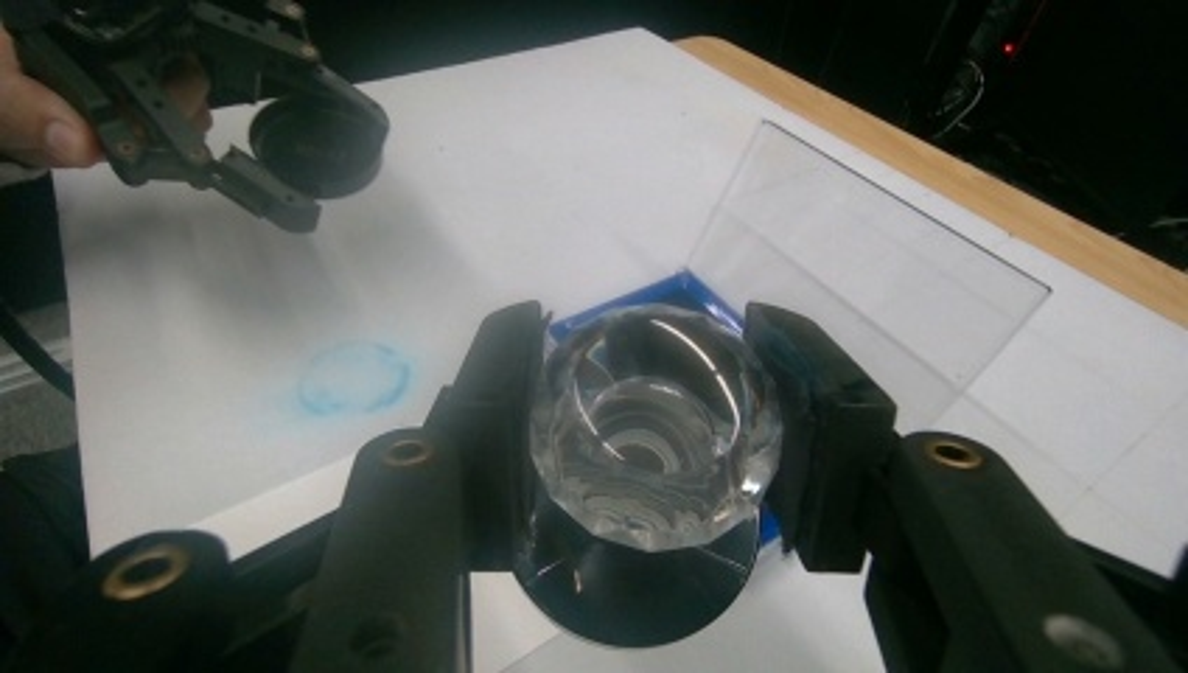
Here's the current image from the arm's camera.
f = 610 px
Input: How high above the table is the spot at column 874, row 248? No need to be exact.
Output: 7 cm
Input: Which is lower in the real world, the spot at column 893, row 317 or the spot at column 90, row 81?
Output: the spot at column 893, row 317
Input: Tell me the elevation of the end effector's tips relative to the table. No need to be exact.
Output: 13 cm
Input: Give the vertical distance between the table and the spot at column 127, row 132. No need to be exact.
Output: 10 cm
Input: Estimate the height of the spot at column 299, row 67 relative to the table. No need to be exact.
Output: 10 cm
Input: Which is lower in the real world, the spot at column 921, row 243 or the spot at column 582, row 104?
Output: the spot at column 582, row 104
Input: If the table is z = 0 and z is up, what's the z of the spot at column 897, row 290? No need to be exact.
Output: 6 cm
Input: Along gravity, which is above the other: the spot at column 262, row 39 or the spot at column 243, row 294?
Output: the spot at column 262, row 39
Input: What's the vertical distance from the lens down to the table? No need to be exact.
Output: 22 cm
